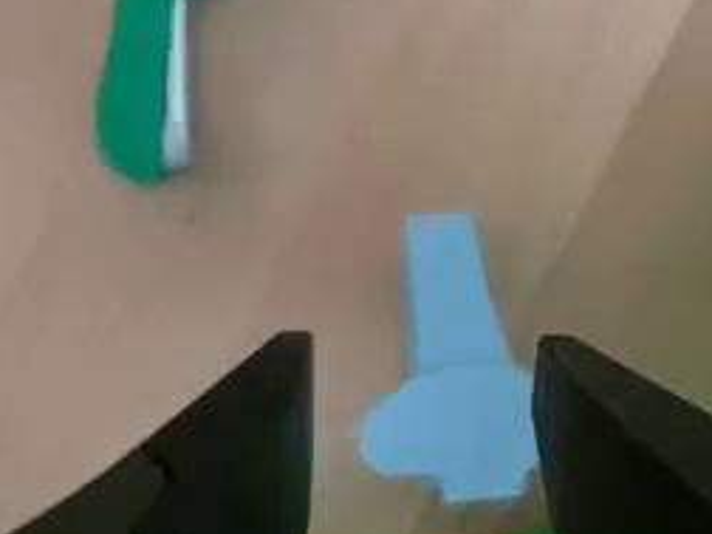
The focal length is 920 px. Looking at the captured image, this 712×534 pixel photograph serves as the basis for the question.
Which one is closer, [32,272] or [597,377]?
[597,377]

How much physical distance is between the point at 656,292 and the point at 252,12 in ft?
0.320

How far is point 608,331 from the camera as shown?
0.616 ft

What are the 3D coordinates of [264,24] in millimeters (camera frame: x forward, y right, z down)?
(173, -18, -47)

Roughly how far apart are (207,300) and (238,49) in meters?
0.050

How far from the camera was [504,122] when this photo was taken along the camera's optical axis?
17.8 cm

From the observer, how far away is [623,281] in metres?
0.185

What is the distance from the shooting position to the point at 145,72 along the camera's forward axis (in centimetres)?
16.2

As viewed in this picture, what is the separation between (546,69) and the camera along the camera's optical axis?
0.176 m

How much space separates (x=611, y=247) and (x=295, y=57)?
0.239 feet

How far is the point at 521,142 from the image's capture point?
17.9 cm

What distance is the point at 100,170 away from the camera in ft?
0.586

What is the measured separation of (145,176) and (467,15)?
68mm

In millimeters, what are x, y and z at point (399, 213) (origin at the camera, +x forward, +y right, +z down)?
(182, 9, -11)

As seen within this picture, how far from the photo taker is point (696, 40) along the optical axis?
175mm

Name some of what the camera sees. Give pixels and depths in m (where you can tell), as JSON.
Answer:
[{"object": "light-blue staple remover", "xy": [445, 394]}, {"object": "green staple remover", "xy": [156, 40], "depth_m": 0.160}]

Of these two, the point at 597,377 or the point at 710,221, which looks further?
the point at 710,221
